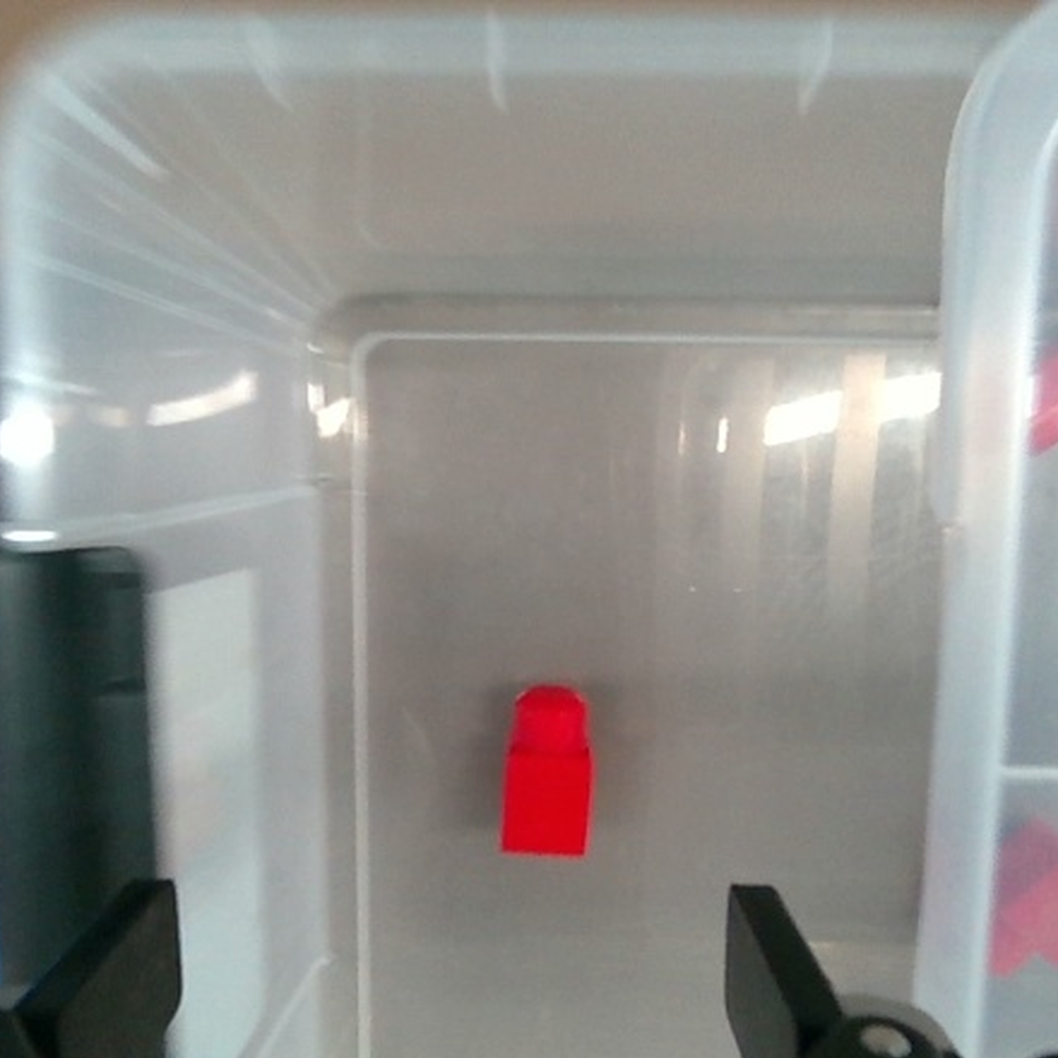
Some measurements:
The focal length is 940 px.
So how far away from us is the red block at 547,780 in this picture, in cm? Number only.

32.8

Find the true width of the red block at 547,780. Report lengths in cm. Number only.

3.0

What's the biggest dimension of the red block at 547,780, in cm? Number only.

5.9

